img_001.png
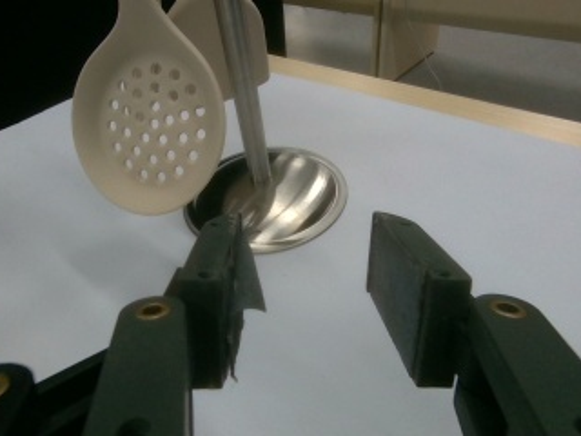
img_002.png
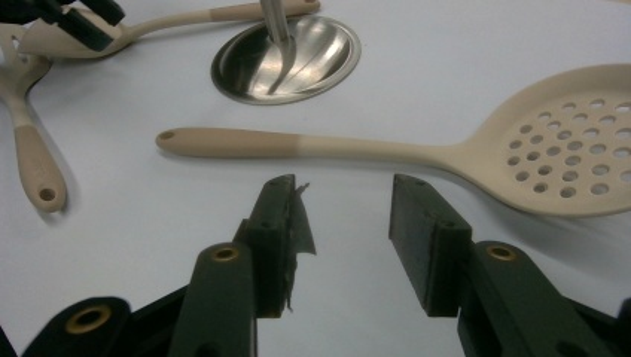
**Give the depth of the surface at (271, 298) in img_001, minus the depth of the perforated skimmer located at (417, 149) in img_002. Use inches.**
2.7

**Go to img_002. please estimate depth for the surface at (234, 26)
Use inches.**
14.6

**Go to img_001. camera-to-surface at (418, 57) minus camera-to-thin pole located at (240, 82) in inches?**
63.3

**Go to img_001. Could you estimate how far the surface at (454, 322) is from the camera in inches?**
3.0

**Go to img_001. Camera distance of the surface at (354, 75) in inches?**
22.0

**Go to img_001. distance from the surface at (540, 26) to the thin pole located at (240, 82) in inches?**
54.8

